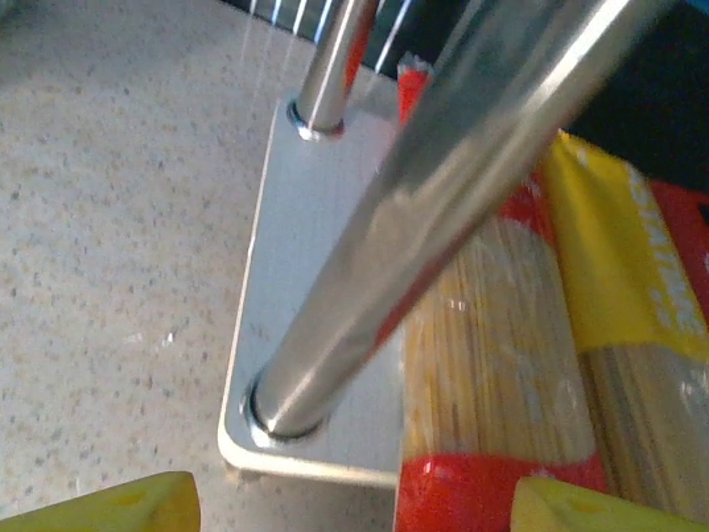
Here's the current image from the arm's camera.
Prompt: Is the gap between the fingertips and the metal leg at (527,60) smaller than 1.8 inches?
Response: No.

